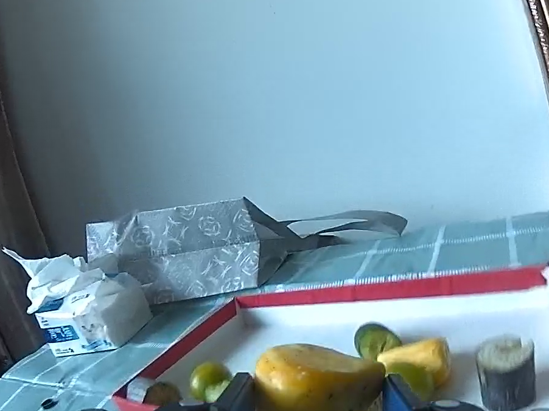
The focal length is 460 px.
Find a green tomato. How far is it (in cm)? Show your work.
Pixel: (372, 337)
Edges: (356, 349), (390, 330)
Apparent size = √((390 - 356)² + (349 - 330)²) = 39 px
True size ≈ 2.8 cm
Depth = focal length · true size / apparent size = 460 · 2.8 / 39 = 33.0 cm
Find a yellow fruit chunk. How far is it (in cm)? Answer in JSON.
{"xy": [311, 389], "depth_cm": 12.2}
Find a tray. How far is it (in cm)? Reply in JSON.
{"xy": [467, 309], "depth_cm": 35.7}
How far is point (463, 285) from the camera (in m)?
0.359
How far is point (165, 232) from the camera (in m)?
0.589
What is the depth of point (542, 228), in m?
0.500
